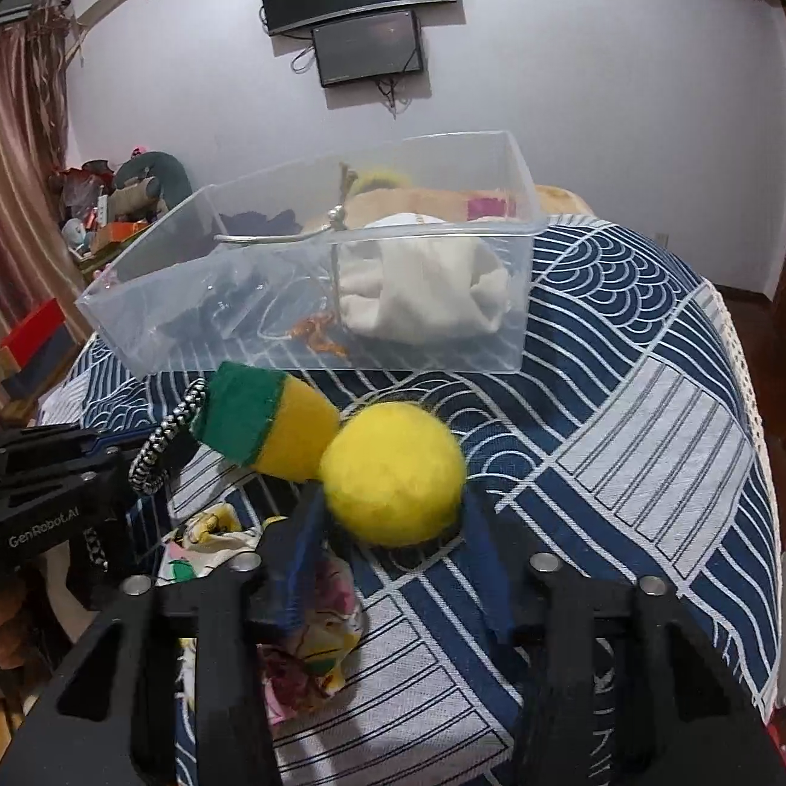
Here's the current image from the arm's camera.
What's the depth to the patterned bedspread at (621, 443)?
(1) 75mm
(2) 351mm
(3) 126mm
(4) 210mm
3

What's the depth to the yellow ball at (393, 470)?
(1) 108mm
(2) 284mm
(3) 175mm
1

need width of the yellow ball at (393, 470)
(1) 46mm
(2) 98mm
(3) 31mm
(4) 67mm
1

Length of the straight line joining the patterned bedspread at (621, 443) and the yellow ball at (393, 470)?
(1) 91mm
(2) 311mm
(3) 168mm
1

